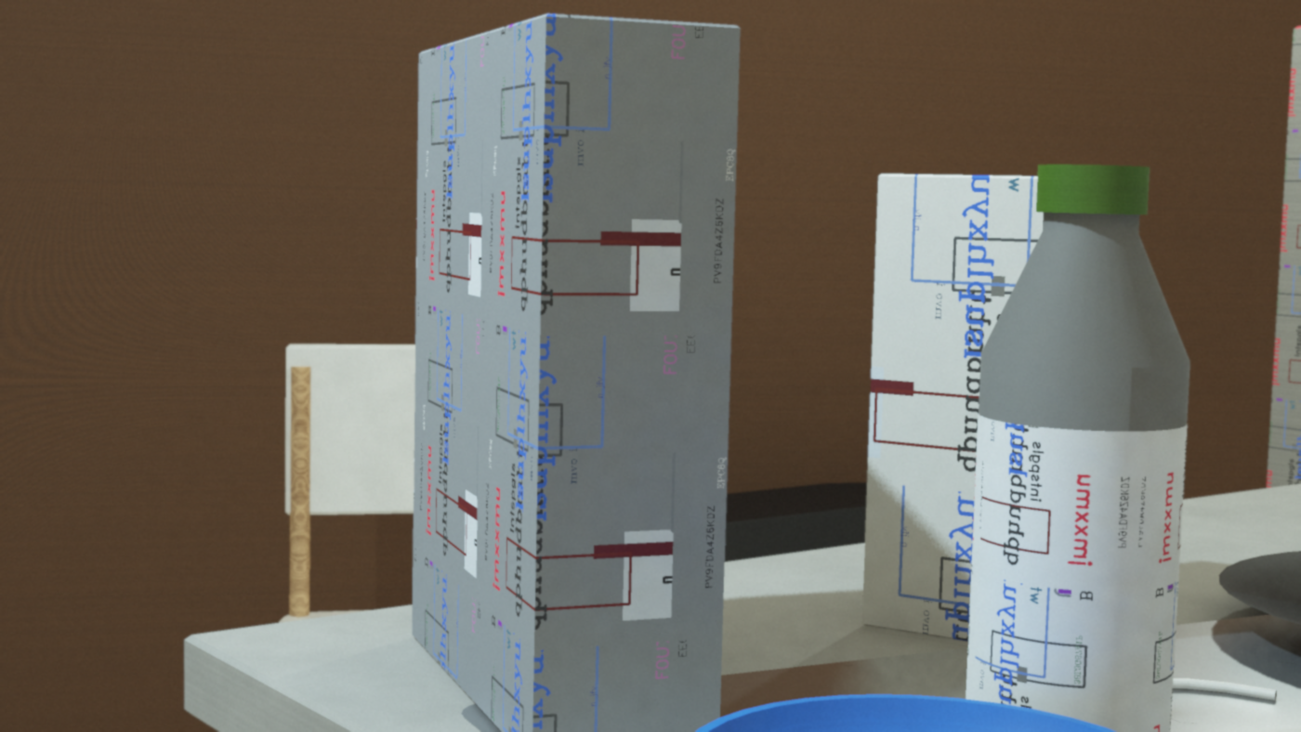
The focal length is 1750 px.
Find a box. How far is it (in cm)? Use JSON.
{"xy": [575, 369], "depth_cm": 49.2}
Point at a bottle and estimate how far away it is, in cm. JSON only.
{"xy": [1081, 468], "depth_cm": 46.5}
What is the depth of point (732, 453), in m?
3.387
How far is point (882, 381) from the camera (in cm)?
66.5
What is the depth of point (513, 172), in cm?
51.1
